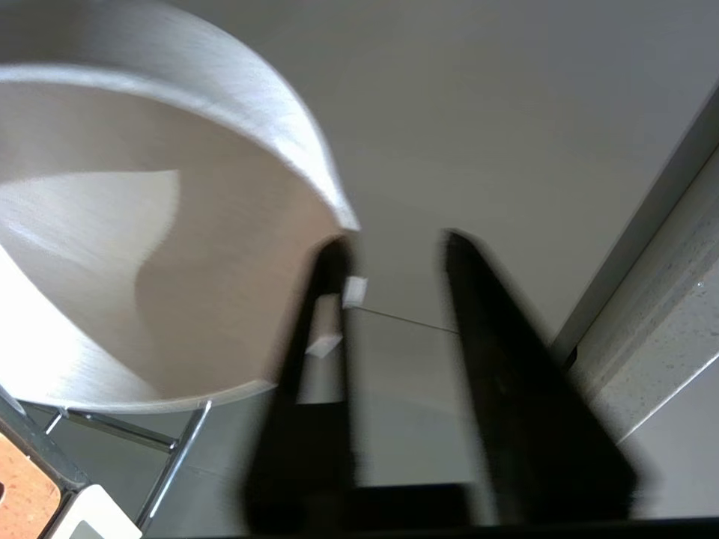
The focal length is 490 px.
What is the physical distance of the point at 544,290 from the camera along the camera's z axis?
0.29 m

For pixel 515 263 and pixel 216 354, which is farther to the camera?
pixel 515 263

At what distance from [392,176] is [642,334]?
175 millimetres

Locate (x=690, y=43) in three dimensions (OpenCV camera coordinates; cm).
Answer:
(12.4, -8.5, 18.0)

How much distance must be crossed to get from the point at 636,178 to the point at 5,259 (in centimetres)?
25.2

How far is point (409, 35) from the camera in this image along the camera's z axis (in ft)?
0.68

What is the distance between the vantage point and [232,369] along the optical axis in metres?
0.16

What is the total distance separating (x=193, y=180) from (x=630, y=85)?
0.18 m

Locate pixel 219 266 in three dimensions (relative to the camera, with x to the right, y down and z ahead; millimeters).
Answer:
(-47, -1, 162)

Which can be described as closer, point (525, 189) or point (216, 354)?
point (216, 354)

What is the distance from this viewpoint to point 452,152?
24.0cm

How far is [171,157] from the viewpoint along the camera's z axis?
144 millimetres

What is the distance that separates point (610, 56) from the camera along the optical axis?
0.19 m

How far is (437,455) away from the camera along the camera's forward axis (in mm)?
465

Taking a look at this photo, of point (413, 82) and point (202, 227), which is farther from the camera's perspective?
point (413, 82)

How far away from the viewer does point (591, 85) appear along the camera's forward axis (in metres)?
0.20

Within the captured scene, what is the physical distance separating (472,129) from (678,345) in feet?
0.57

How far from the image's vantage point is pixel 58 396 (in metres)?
0.14

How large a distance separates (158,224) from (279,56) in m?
0.12

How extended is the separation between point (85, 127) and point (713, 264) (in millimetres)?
270

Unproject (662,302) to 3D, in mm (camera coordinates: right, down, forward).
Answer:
(168, 19, 266)
